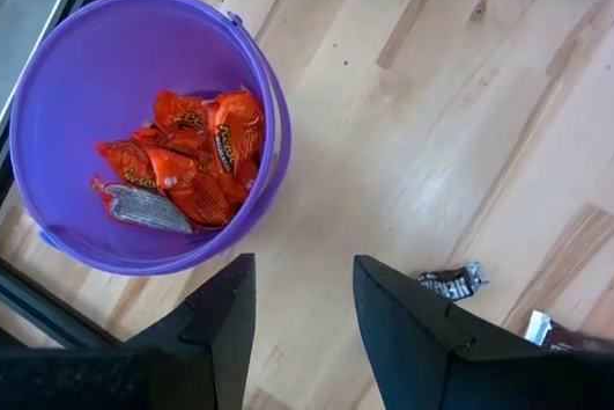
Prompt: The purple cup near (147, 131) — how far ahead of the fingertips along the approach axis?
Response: 18.9 centimetres.

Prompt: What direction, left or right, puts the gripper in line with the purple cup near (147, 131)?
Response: Left.

